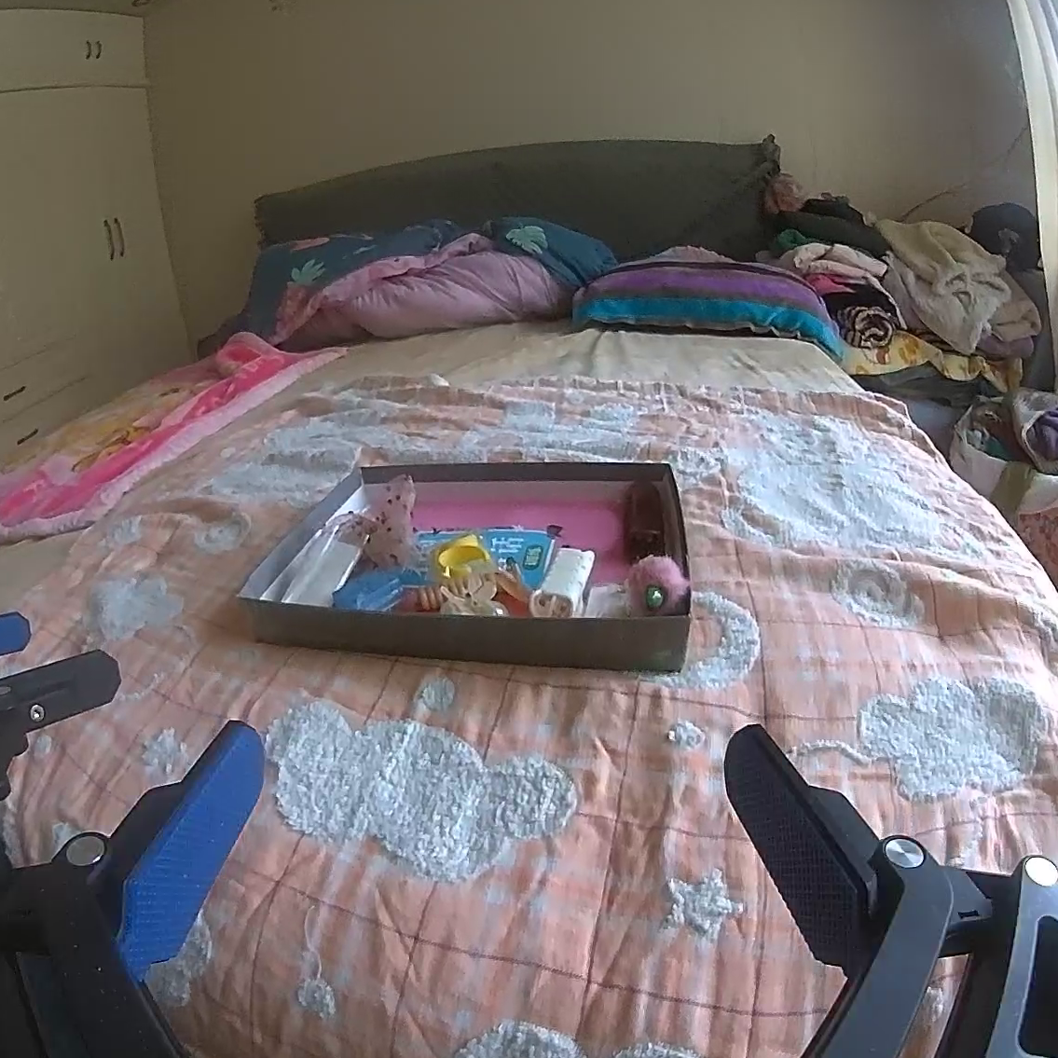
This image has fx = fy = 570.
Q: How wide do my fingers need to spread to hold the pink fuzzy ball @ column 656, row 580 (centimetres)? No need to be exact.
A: 4
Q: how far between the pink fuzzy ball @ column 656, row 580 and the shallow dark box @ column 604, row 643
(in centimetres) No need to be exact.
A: 5
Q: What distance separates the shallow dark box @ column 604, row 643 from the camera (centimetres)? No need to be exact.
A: 32
